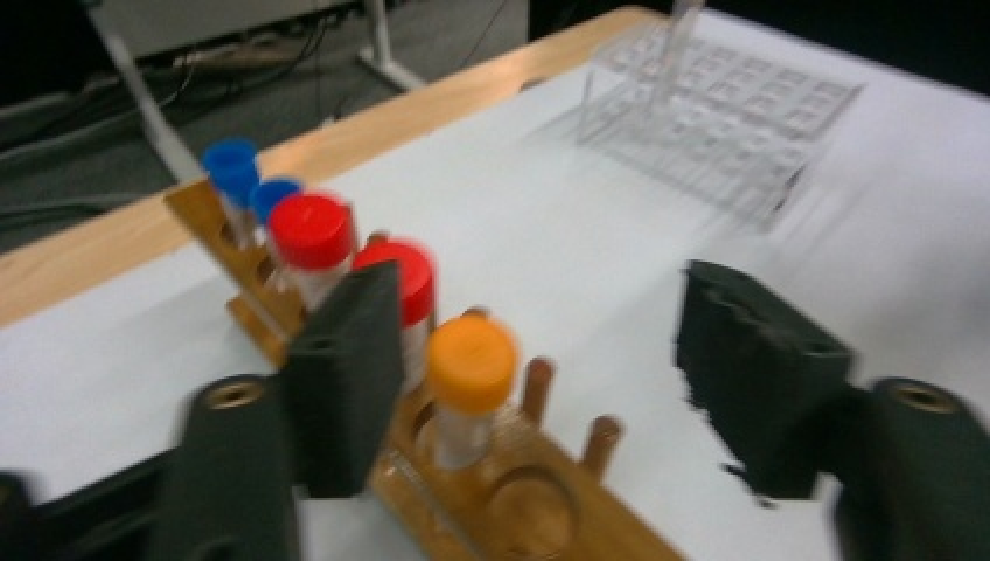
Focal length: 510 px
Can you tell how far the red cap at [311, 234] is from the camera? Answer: approx. 12.9 centimetres
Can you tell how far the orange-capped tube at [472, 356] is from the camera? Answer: approx. 11.1 centimetres
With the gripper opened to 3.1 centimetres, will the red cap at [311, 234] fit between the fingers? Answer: yes
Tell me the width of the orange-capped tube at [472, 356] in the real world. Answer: approx. 1.7 centimetres
